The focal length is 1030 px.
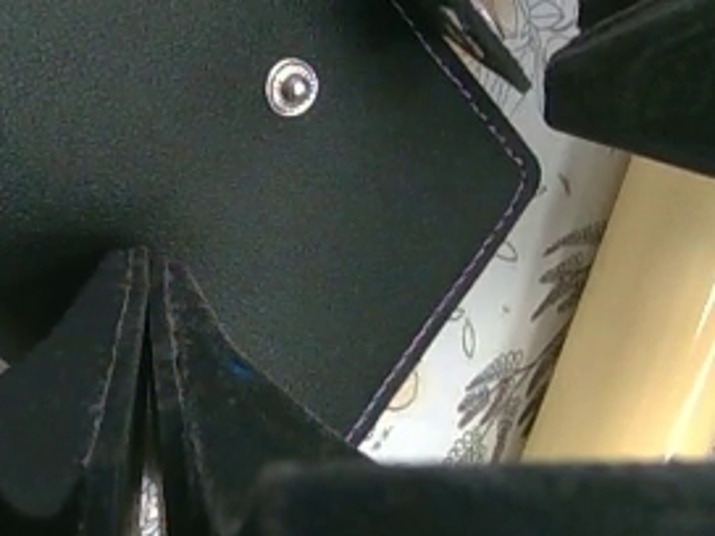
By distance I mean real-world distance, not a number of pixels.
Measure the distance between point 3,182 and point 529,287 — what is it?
4.81 inches

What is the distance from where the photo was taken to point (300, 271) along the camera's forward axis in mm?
164

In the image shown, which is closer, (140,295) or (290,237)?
(140,295)

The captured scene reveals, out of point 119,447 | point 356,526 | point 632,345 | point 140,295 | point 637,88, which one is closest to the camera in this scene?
point 356,526

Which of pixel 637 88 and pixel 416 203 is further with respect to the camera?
pixel 416 203

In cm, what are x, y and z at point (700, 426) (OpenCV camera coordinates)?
(6.3, 2.9, 21.4)

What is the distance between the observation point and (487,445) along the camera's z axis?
8.87 inches

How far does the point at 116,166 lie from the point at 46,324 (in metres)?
0.02

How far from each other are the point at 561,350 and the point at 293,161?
97 mm

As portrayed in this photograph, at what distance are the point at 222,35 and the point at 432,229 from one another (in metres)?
0.05

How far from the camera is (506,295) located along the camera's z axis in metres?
0.22

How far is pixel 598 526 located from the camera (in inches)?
1.42

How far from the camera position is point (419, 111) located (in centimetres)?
16.9

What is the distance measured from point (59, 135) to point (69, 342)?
1.66 inches

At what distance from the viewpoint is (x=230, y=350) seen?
0.11 meters

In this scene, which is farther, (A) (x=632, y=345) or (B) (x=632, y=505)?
(A) (x=632, y=345)

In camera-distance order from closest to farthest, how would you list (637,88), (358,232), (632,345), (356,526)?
(356,526)
(637,88)
(358,232)
(632,345)

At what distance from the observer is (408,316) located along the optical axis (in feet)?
0.59

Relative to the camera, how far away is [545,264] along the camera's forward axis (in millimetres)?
225

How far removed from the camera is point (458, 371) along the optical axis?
0.21 m

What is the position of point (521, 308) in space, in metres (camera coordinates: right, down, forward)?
(0.033, 0.008, 0.223)

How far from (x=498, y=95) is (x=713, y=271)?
52 mm

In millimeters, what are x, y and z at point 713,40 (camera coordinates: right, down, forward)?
(45, -29, 139)
